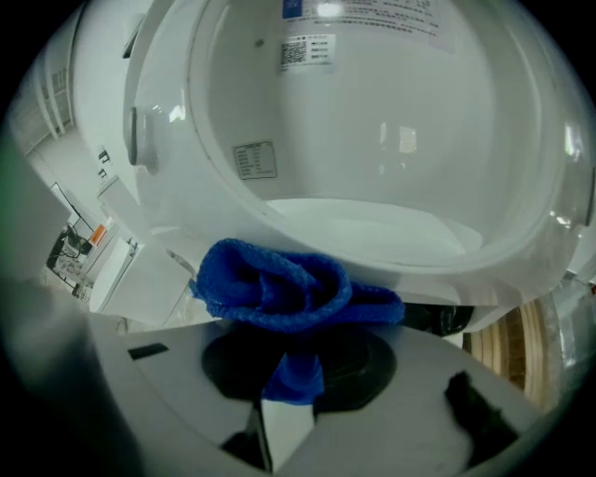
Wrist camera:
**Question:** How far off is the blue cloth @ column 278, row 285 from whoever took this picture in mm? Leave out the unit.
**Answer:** 93

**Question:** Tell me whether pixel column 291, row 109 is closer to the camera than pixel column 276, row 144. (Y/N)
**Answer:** Y

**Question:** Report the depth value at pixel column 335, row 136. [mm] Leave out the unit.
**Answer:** 100

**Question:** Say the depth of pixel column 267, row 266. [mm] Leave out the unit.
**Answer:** 93

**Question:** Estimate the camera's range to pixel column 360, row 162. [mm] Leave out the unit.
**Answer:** 107

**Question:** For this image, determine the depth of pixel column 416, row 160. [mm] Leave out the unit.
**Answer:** 89

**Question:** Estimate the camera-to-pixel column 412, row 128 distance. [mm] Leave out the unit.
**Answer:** 76

